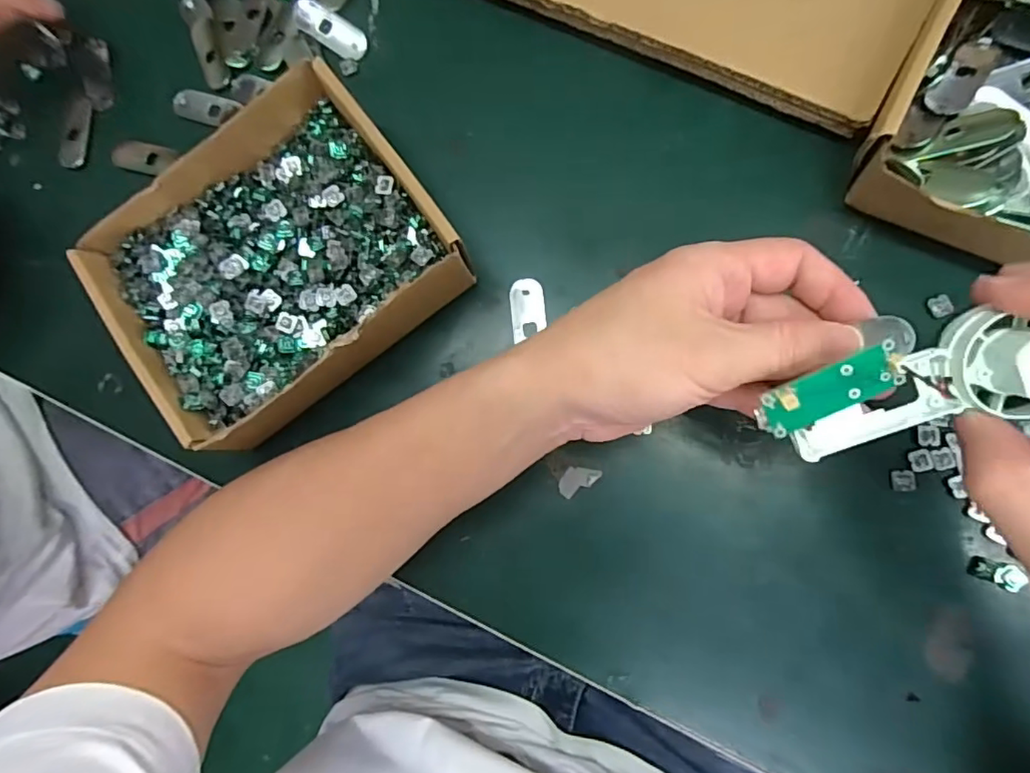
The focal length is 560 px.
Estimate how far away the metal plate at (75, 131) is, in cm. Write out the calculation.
Edge pixels: (82, 94), (69, 169)
Physical size ≈ 5.0 cm
Size in pixels = √((82 - 69)² + (169 - 94)²) = 76 px
Depth = focal length · physical size / size in pixels = 560 · 5.0 / 76 = 36.8 cm
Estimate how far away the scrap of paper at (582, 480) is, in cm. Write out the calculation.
Edge pixels: (560, 494), (601, 471)
Physical size ≈ 2.5 cm
Size in pixels = √((601 - 560)² + (494 - 471)²) = 47 px
Depth = focal length · physical size / size in pixels = 560 · 2.5 / 47 = 29.8 cm
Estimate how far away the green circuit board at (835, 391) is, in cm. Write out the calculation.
Edge pixels: (757, 423), (894, 362)
Physical size ≈ 5.3 cm
Size in pixels = √((894 - 757)² + (423 - 362)²) = 150 px
Depth = focal length · physical size / size in pixels = 560 · 5.3 / 150 = 19.8 cm
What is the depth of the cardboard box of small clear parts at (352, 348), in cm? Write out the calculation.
Edge pixels: (127, 364), (403, 159)
Physical size ≈ 18.6 cm
Size in pixels = √((403 - 127)² + (364 - 159)²) = 344 px
Depth = focal length · physical size / size in pixels = 560 · 18.6 / 344 = 30.3 cm
